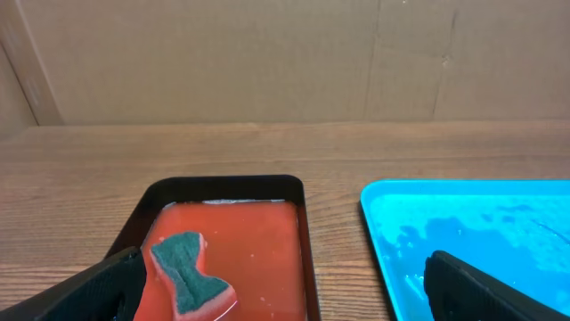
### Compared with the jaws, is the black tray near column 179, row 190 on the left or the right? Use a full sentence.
To grasp the black tray near column 179, row 190, the jaws have to slide left.

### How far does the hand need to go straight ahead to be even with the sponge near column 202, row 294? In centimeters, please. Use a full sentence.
Ignoring sideways offset, the sponge near column 202, row 294 is ahead of the fingertips along the tool axis by 9.2 centimeters.

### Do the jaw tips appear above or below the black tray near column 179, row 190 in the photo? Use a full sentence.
The jaw tips appear below the black tray near column 179, row 190 in the photo.

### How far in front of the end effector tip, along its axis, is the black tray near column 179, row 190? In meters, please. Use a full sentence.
The approach depth from the fingertips to the black tray near column 179, row 190 is about 0.241 meters.

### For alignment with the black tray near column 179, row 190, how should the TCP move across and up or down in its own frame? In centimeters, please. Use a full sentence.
To center the black tray near column 179, row 190 on the tool axis, the gripper moves 13.5 centimeters left and 12.2 centimeters down.

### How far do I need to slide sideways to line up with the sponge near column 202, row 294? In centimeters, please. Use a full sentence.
The horizontal offset in the image from the tool tip to the sponge near column 202, row 294 is 6.7 centimeters left.

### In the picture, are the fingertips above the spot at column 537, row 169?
No.

